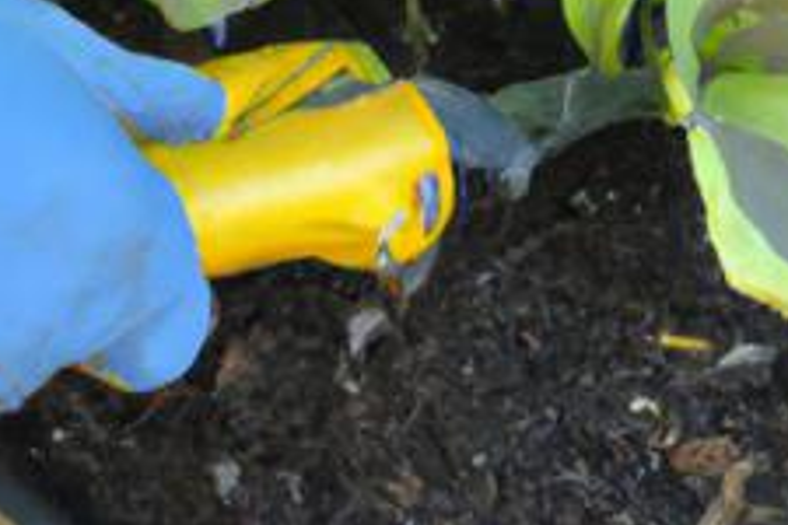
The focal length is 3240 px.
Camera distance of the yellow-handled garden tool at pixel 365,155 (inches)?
28.3

